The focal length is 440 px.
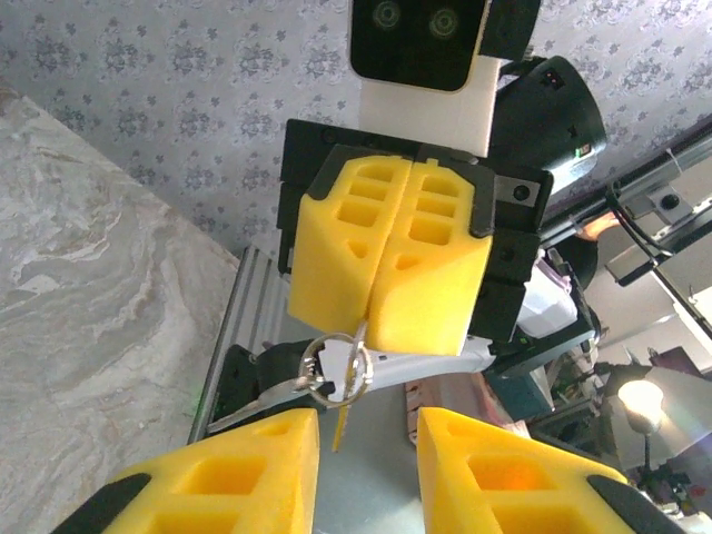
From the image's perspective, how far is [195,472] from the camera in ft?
0.218

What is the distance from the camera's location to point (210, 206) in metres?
0.690

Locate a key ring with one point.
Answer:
(334, 367)

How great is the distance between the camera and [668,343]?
366.6 centimetres

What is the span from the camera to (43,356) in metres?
0.394

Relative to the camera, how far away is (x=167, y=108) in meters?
0.595

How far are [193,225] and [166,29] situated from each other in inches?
10.25

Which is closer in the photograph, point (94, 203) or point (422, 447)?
point (422, 447)

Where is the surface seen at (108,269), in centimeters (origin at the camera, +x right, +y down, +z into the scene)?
(-28.0, 0.3, 49.6)

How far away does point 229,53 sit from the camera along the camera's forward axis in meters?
0.556

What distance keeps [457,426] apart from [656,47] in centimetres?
68.9

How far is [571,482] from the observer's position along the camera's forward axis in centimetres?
6.1

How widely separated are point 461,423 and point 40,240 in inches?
19.93

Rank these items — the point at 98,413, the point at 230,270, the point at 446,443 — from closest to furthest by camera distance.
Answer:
the point at 446,443
the point at 98,413
the point at 230,270

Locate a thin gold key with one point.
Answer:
(343,411)

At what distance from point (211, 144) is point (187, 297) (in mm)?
225

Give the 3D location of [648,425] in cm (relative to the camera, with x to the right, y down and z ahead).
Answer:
(117.1, 62.9, 171.6)

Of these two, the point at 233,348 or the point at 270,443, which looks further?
the point at 233,348

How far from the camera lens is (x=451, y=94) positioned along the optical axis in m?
0.144
